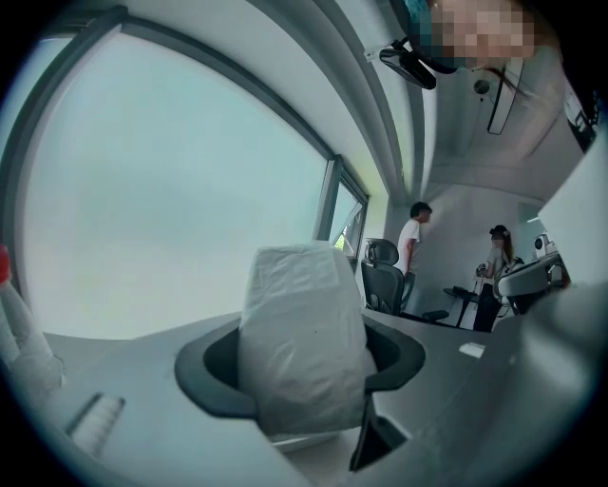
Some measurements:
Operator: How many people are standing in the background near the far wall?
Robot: There are two people standing there.
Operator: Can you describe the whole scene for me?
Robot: A fisheye view shows a pale desk surface with a white, wrinkled, bag-like object held between dark gripper jaws. A large frosted window fills the left side, and a high-backed office chair stands beyond the desk. Further back, two people are standing in the room, and a pixelated face appears at the top edge.
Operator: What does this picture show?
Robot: It shows a wide, rounded view of an office-like room, with a white wrinkled object close to the camera and people in the room.
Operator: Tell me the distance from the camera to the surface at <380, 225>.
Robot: 167.8 cm
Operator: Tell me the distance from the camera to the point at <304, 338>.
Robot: 6.2 cm
